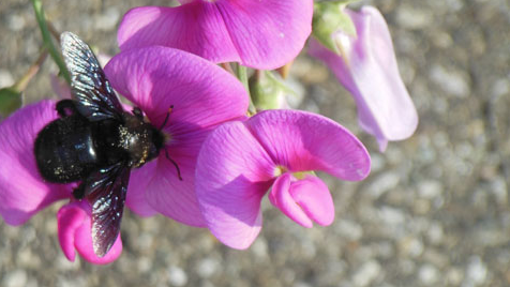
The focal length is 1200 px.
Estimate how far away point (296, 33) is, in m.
0.192
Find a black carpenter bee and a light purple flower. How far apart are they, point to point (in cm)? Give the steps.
Black carpenter bee: at (95, 144), depth ≈ 19.9 cm
Light purple flower: at (227, 12), depth ≈ 19.8 cm
Gap across the image ≈ 3.1 cm
Depth gap = 19.9 - 19.8 = 0.1 cm
Total distance = √(gap across the image² + depth gap²) = √(3.1² + 0.1²) = 3.1 cm
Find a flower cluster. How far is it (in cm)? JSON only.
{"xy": [165, 91], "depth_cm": 19.6}
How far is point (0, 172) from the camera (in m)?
0.207
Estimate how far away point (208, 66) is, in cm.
18.8
